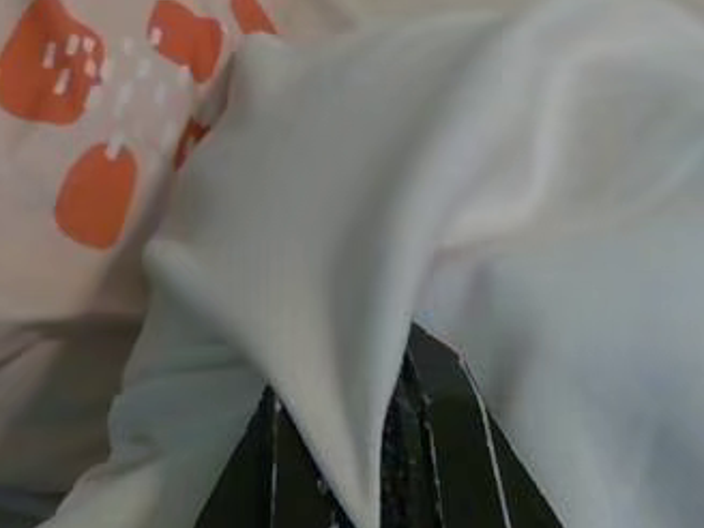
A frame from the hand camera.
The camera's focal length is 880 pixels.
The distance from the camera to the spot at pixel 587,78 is 0.15 m.
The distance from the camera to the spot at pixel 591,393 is 0.10 m.
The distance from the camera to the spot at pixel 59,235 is 0.42 m.
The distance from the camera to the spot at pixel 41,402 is 0.41 m.
